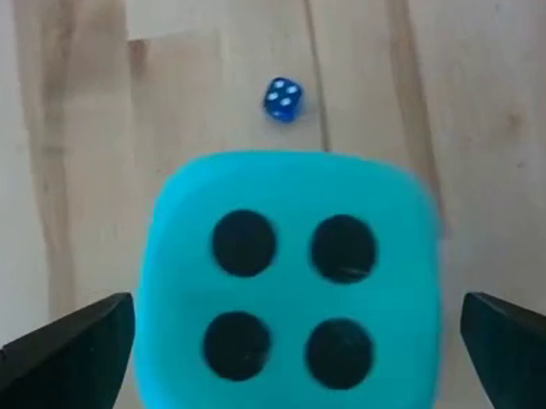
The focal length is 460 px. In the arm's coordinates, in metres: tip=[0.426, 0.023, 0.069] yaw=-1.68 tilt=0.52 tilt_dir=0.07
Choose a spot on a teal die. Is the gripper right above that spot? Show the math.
Teal die: pixel (289, 310)
Spot straight below the gripper: (301, 309)
Gap right in the picture ≈ -0.003 m
Gap up in the picture ≈ 0.000 m
Picture right, in the arm's axes = (cos(yaw), sin(yaw)) = (cos(-1.68), sin(-1.68)) = (-0.109, -0.994)
Picture up, in the arm's axes = (-sin(yaw), cos(yaw)) = (0.994, -0.109)
Move = gap right · picture right + gap up · picture up = -0.003 · (-0.109, -0.994) + 0.000 · (0.994, -0.109) = (0.000, 0.003) m
New position = tip + move = (0.426, 0.023) + (0.000, 0.003) = (0.426, 0.026) m
Distance to move = √(0.000² + 0.003²) = 0.003 m
Lined up (within 0.02 m)? 0.003 < 0.02, so yes
